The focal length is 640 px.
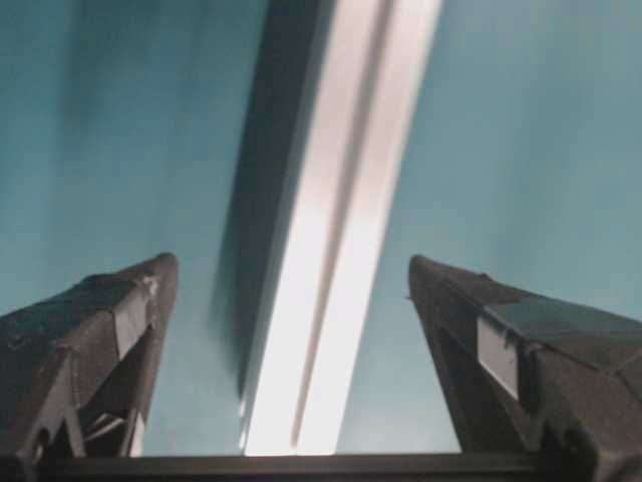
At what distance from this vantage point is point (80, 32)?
24.7 cm

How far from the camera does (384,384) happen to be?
282 millimetres

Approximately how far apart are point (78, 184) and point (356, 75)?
0.118 metres

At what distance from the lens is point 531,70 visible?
26.9 centimetres

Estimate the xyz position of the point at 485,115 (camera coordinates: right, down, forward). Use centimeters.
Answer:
(7.4, -5.1, 27.0)

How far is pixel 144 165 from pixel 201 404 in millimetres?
104

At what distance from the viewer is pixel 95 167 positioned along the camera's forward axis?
0.839 feet

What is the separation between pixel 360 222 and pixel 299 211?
0.96 inches

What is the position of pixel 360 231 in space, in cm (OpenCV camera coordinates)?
(2.0, -0.2, 25.0)

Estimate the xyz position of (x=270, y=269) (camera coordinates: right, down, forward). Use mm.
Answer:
(-16, 13, 264)

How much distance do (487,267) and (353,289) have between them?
0.215 feet

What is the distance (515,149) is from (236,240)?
125 mm

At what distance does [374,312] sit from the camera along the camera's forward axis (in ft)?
0.909

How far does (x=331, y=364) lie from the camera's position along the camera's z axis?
25.8 centimetres

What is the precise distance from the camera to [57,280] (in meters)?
0.261

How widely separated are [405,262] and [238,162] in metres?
0.083

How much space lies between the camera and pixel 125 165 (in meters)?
0.257

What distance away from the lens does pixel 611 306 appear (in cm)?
28.7
